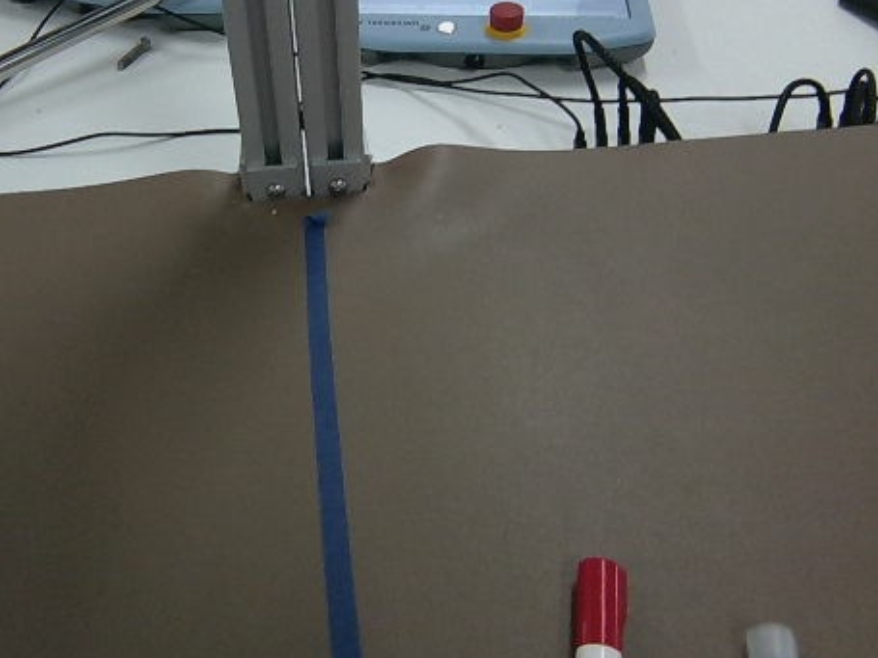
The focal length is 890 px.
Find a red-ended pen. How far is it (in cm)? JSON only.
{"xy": [599, 597], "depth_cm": 30.4}
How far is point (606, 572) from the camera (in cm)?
31.0
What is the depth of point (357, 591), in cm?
32.0
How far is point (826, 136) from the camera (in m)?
0.514
